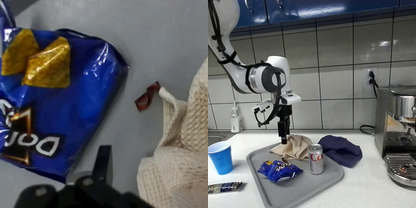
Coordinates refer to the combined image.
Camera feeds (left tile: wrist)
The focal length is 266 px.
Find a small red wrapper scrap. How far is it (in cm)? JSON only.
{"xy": [147, 97], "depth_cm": 25.2}
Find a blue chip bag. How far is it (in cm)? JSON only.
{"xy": [81, 102], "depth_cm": 22.0}
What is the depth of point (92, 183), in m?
0.115
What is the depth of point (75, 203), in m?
0.113
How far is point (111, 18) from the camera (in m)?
0.230
